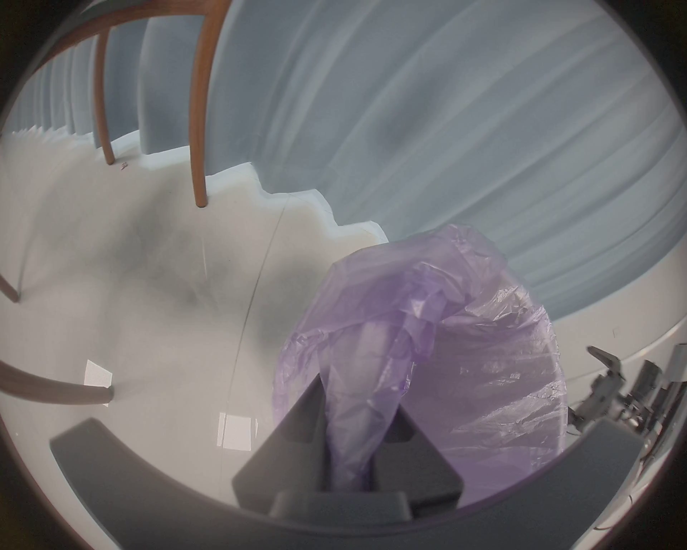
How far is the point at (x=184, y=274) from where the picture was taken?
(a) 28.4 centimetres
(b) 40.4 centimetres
a
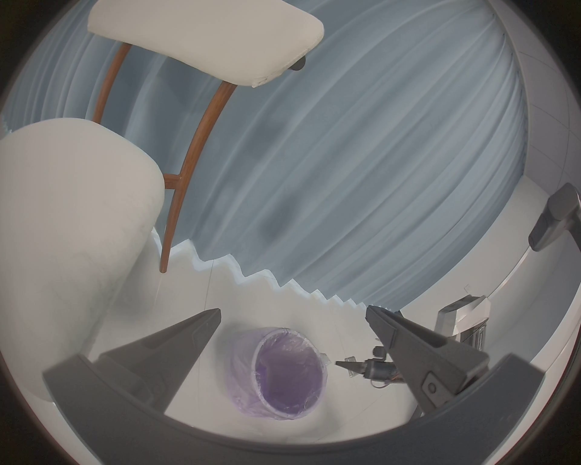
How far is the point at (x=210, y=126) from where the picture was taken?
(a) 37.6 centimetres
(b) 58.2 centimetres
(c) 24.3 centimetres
c
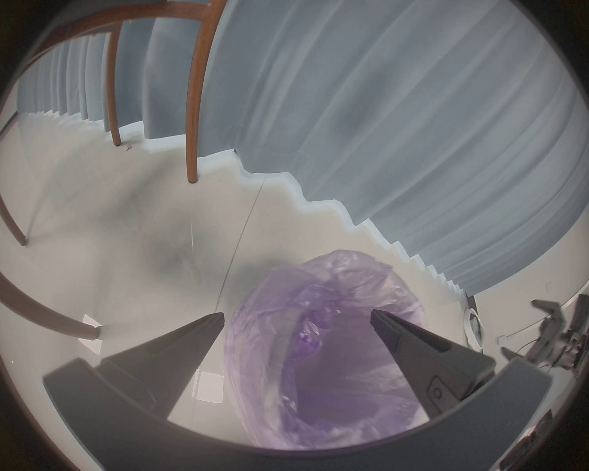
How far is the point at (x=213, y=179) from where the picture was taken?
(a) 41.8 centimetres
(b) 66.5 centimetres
a
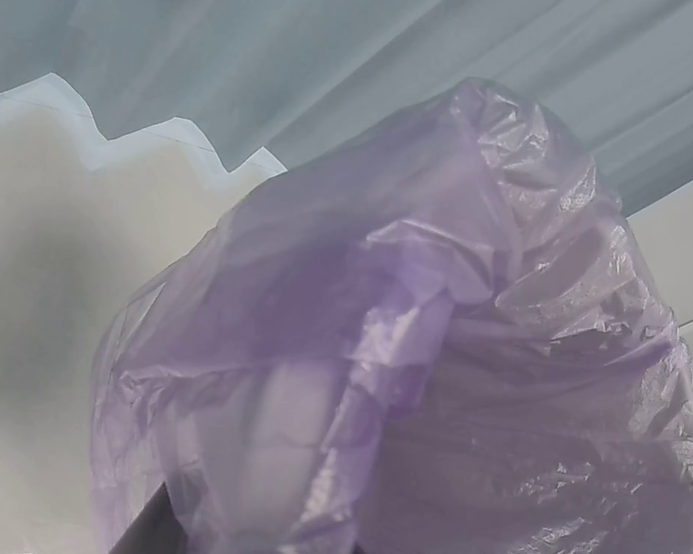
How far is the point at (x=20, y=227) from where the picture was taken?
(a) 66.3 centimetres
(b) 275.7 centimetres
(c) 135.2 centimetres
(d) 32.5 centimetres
d
